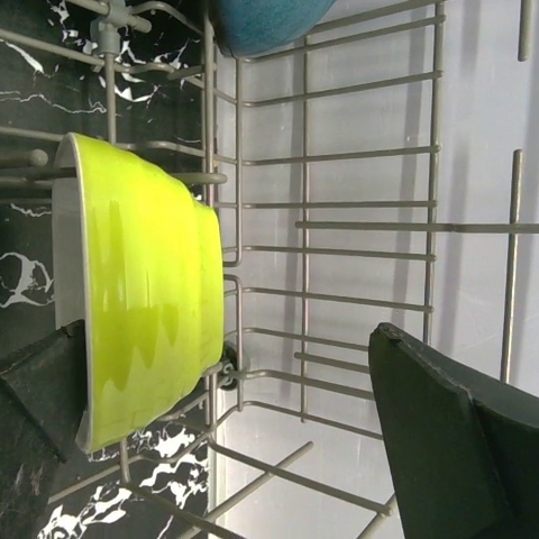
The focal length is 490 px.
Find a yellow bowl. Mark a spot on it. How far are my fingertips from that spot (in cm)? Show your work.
Where the fingertips would meet: pixel (228, 332), depth ≈ 14.9 cm
Yellow bowl: pixel (136, 235), depth ≈ 13.5 cm
Forward = object depth − fingertip depth = 13.5 − 14.9 = -1.4 cm
Right of the fingertips ≈ -2.5 cm
Down from the fingertips ≈ -2.8 cm
Straight-line distance = √(forward² + right² + down²) = √((-1.4)² + (-2.5)² + (-2.8)²) = 4.0 cm
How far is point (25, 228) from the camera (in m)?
0.237
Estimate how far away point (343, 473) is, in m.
0.321
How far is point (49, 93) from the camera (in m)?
0.240
